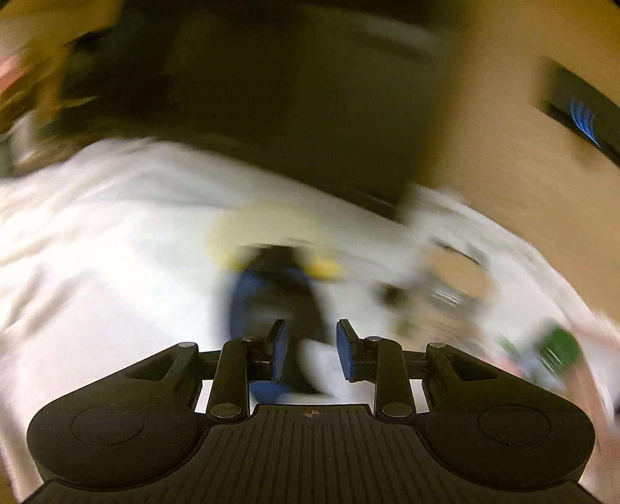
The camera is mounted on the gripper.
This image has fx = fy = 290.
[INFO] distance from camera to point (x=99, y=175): 33.1 cm.
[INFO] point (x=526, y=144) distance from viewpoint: 31.9 cm.
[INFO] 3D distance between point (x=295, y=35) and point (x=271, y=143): 15.1 cm.
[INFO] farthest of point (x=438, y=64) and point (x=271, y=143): Point (x=271, y=143).
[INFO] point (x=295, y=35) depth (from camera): 29.1 cm.
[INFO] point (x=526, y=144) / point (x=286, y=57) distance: 35.8 cm.
